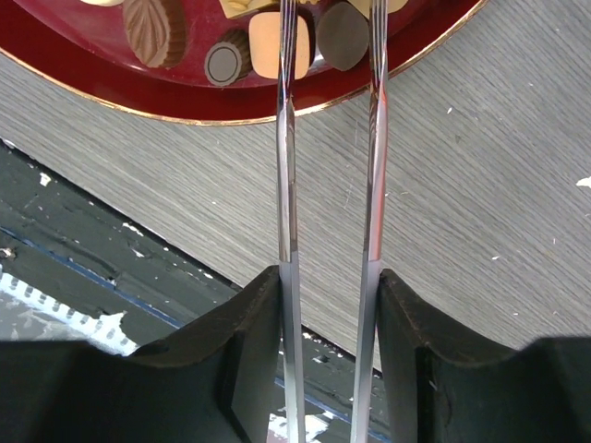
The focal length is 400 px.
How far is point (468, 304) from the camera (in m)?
0.259
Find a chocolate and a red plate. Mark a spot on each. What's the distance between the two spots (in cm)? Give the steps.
Chocolate: at (154, 20), depth ≈ 16.9 cm
Red plate: at (62, 37), depth ≈ 18.8 cm
Gap in the image plane ≈ 5.3 cm
Depth gap = 18.8 - 16.9 = 1.9 cm
Distance = √(gap in the image plane² + depth gap²) = √(5.3² + 1.9²) = 5.6 cm
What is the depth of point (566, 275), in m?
0.238
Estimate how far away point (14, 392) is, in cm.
3.1
